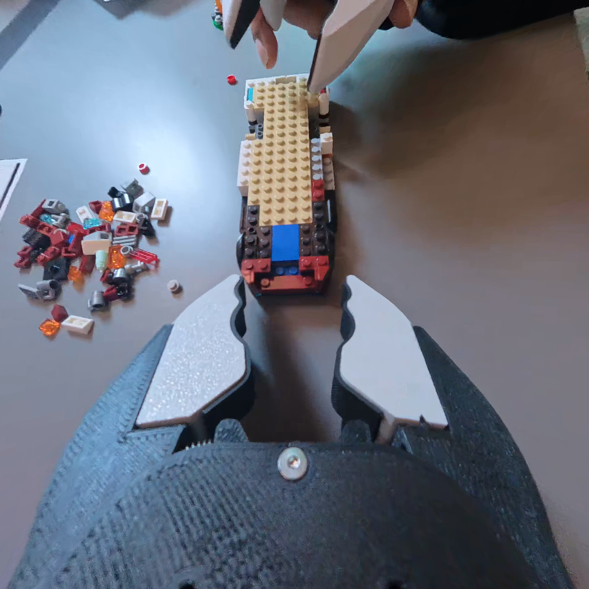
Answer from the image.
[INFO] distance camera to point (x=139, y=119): 0.22m
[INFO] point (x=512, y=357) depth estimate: 0.13m
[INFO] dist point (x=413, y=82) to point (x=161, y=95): 0.23m
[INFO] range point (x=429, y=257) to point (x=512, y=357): 0.07m
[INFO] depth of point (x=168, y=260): 0.17m
